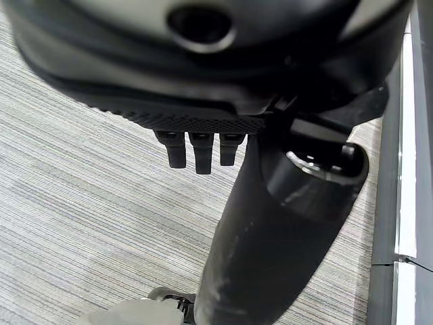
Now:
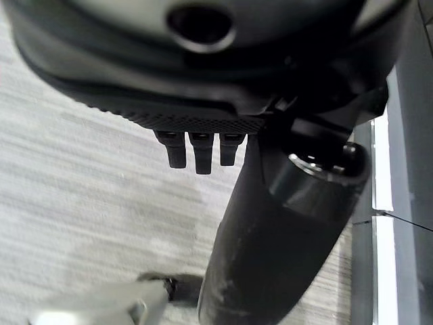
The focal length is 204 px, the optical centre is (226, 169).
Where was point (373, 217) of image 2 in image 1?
[395, 262]
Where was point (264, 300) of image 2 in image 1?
on the gripper
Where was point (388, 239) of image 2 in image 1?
[409, 287]
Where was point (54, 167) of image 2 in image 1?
[88, 174]
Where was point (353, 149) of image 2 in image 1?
on the gripper
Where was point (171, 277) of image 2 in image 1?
[184, 297]
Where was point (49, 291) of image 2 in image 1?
[67, 294]
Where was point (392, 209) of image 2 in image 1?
[415, 256]
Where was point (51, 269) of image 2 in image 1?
[72, 272]
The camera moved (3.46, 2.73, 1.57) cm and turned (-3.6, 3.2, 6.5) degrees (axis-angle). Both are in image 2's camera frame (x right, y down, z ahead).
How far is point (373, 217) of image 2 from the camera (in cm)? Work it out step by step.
Match in image 1: (395, 262)
Lens distortion: small
With the camera's turn undone = (395, 262) rotated by (3.6, -3.2, -6.5) degrees = (381, 226)
Shift in y = 226 - 217 = 9 px, too small to triangulate
Depth by eye ≈ 55.2 cm
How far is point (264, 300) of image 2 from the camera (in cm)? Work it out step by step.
Match in image 1: it moves with the camera, so can't triangulate
Depth by eye ≈ 9.2 cm
